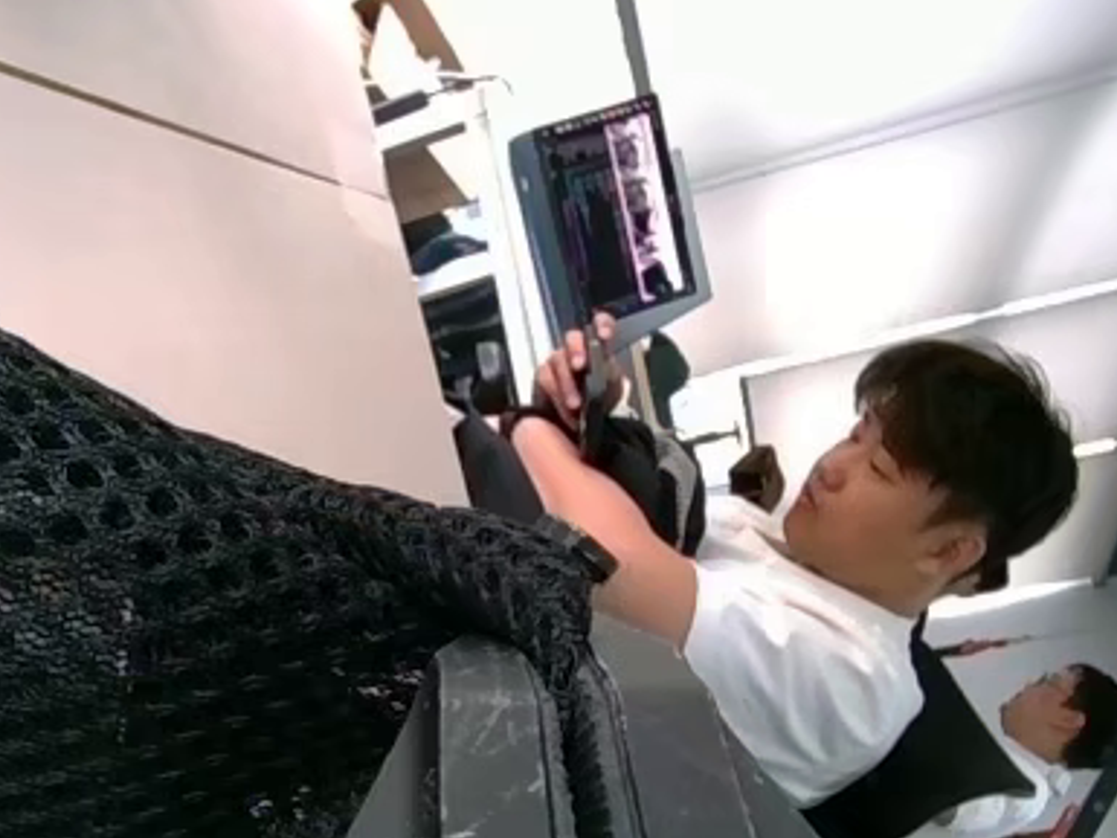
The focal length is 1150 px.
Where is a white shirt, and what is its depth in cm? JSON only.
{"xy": [805, 668], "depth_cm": 91.8}
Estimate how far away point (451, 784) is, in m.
0.067
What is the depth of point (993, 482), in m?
0.929
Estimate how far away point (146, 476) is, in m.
0.097
